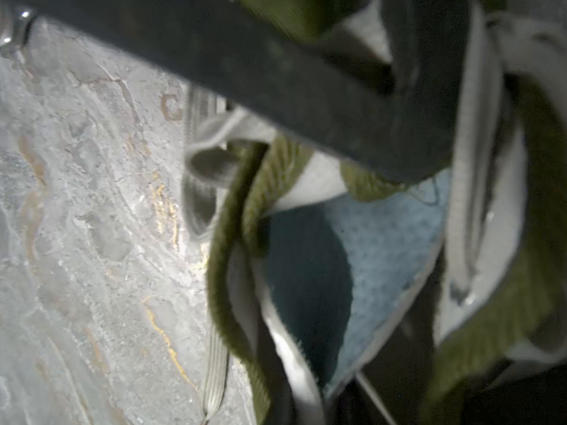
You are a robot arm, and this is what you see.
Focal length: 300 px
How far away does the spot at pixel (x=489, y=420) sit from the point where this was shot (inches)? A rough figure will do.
4 inches
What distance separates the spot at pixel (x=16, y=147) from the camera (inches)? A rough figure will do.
7 inches
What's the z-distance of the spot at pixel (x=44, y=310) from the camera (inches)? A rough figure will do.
8 inches
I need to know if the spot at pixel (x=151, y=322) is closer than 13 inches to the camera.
yep
